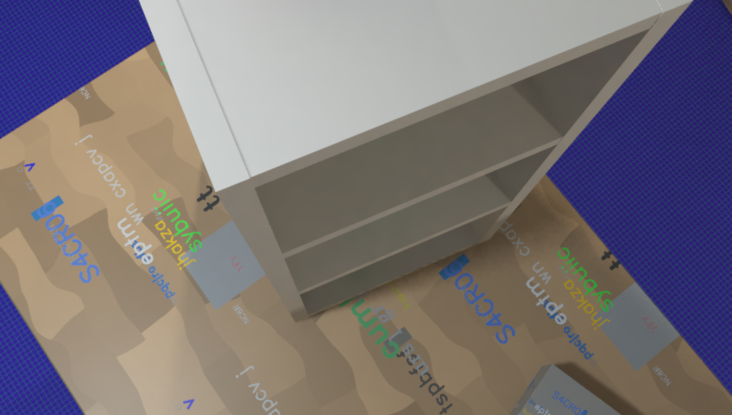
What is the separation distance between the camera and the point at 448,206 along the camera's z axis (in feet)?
2.427

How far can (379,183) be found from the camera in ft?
1.808

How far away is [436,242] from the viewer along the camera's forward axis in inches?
36.19

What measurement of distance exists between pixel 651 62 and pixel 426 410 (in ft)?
3.760

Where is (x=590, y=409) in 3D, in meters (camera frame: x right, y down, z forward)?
(0.252, 0.226, 0.841)

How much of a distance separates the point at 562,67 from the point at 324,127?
22.8cm

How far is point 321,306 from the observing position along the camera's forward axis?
0.896 m

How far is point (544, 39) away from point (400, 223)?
0.372 metres

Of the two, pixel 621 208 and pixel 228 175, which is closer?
pixel 228 175

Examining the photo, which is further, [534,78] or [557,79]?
[534,78]

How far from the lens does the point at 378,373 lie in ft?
2.934

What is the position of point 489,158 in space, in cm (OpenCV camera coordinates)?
(9.2, -3.6, 55.8)

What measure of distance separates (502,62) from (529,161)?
286 mm

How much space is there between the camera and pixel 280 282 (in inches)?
24.75

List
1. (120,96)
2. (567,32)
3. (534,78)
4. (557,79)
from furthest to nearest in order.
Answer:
1. (120,96)
2. (534,78)
3. (557,79)
4. (567,32)

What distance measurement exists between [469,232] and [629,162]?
850 millimetres

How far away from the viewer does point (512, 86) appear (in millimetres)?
574

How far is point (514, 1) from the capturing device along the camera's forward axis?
1.264 ft

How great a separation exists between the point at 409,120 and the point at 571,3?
104 millimetres

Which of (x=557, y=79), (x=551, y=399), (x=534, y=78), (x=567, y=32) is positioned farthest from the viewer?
(x=551, y=399)

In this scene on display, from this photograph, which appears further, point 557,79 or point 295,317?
point 295,317

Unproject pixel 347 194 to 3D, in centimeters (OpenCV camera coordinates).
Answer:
(-1.4, -0.9, 54.8)

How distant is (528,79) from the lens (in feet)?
1.889
